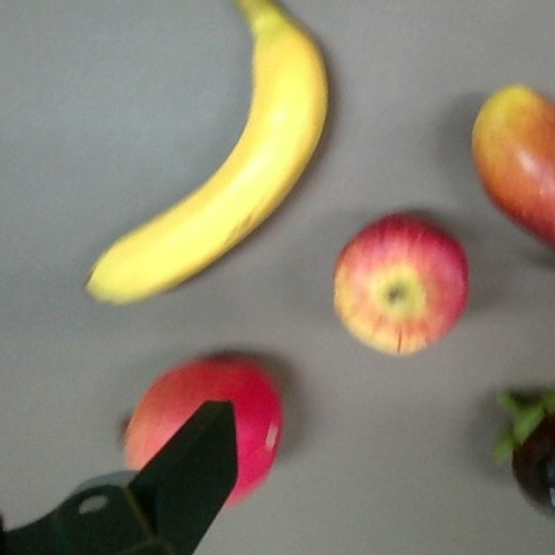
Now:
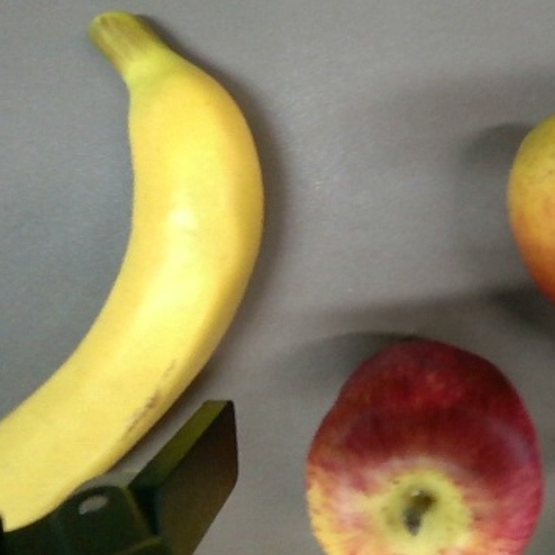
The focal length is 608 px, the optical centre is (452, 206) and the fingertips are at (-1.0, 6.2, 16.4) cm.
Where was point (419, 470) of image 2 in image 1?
[400, 270]
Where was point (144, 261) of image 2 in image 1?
[254, 137]
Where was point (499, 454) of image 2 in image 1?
[444, 269]
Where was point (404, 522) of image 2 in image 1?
[388, 299]
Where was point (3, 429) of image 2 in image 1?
[154, 224]
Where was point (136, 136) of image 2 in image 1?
[257, 64]
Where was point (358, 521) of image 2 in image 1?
[363, 293]
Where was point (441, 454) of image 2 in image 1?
[413, 263]
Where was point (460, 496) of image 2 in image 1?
[420, 288]
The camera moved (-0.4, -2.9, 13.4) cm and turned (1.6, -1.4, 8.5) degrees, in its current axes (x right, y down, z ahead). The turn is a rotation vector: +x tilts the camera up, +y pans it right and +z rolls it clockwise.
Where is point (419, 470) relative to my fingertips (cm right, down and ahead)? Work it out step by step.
In image 1: (400, 270)
Lens distortion: small
With the camera's turn undone = (400, 270) rotated by (-1.6, 1.4, -8.5) degrees = (426, 293)
Disparity in y = 293 - 470 = -177 px
Pixels from centre = 293 - 206 = 87 px
Depth = (focal length × move down - pixels from centre × move ahead) / disparity = (608 × (-2.9) - 87 × 13.4) / (-177) = (-1763.2 - 1165.8) / (-177) = -2929 / (-177) = 16.5 cm
Right of the camera = (x - centre x) × depth / focal length = (419 - 452) × 16.5 / 608 = -0.9 cm
Down from the camera = (y - centre y) × depth / focal length = (470 - 206) × 16.5 / 608 = 7.2 cm
Offset = (right, down, depth) - fingertips = (-0.9, 7.2, 16.5) - (-1.0, 6.2, 16.4) = (0.1, 1.0, 0.1) cm
If I closed now, would that point be between the fingertips? maybe
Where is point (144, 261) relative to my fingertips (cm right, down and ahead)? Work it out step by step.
In image 1: (254, 137)
Lens distortion: small
With the camera's turn undone = (254, 137) rotated by (-1.6, 1.4, -8.5) degrees = (264, 183)
Disparity in x = 264 - 144 = 120 px
Pixels from centre = 264 - 452 = -188 px
Depth = (focal length × move right - pixels from centre × move ahead) / disparity = (608 × (-0.4) - (-188) × 13.4) / 120 = (-243.2 - (-2519.2)) / 120 = 2276 / 120 = 19.0 cm
Right of the camera = (x - centre x) × depth / focal length = (144 - 452) × 19.0 / 608 = -9.6 cm
Down from the camera = (y - centre y) × depth / focal length = (261 - 206) × 19.0 / 608 = 1.7 cm
Offset = (right, down, depth) - fingertips = (-9.6, 1.7, 19.0) - (-1.0, 6.2, 16.4) = (-8.6, -4.5, 2.6) cm
If I closed now, would that point be between the fingertips? no
